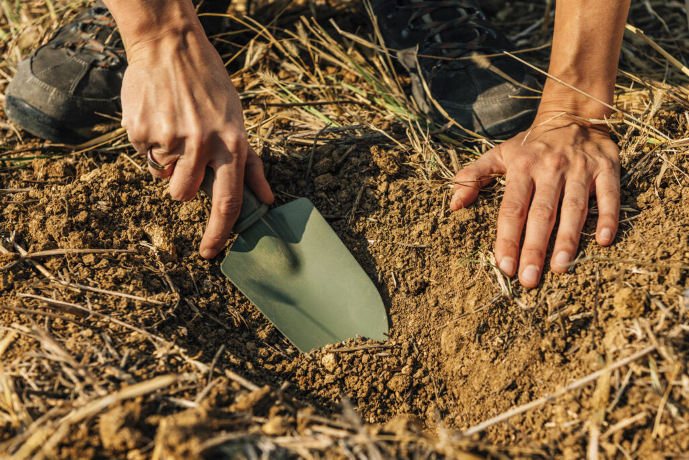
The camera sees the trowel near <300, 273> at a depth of 42.5 cm.
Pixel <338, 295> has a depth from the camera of 41.4 cm.
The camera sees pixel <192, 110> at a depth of 36.3 cm.
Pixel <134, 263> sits 40.2 cm from the camera.
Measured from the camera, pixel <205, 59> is 37.3 cm away.
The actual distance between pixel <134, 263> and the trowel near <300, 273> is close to 10.5 cm.
